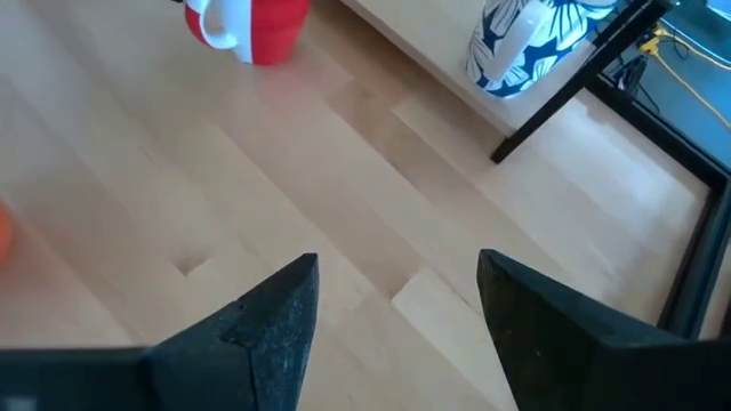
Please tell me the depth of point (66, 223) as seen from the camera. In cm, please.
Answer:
25.1 centimetres or so.
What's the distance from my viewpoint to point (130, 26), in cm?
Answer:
Depth: 33.6 centimetres.
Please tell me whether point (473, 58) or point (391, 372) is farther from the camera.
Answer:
Point (473, 58) is further away.
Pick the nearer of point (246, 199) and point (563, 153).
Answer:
It's point (246, 199).
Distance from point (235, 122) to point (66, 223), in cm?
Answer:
That's roughly 14.2 centimetres.
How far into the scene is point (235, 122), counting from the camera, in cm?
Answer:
31.9 centimetres, roughly.
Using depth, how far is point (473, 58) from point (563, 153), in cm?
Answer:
I get 15.5 centimetres.
